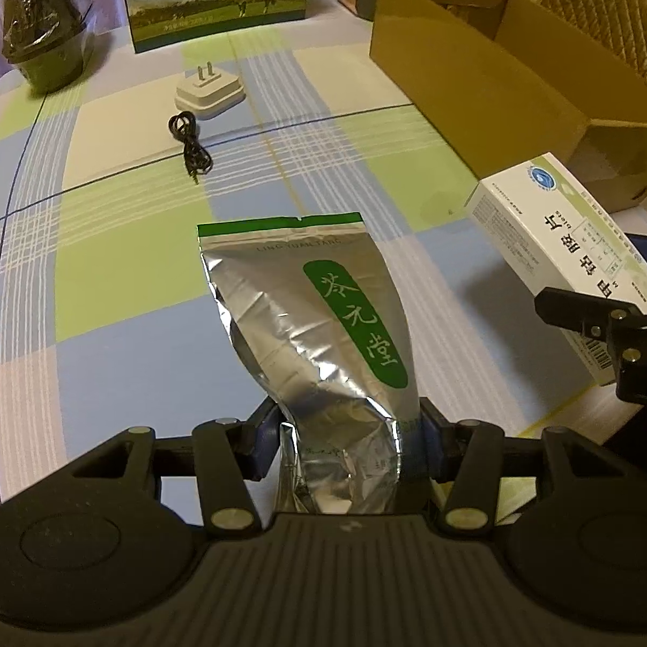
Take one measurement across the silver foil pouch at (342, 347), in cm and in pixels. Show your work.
Actual size: about 5.7 cm
Opposite edges: (257, 382), (407, 322)
Size in the image = sqrt((407 - 257)^2 + (382 - 322)^2) = 162 px
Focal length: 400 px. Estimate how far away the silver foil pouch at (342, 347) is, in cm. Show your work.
Depth = focal length * actual size / size in the image = 400 * 5.7 / 162 = 14.1 cm
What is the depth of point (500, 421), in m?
0.242
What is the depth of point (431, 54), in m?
0.338
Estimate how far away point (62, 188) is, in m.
0.306
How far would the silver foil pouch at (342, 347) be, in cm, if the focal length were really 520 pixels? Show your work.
Depth = focal length * actual size / size in the image = 520 * 5.7 / 162 = 18.3 cm
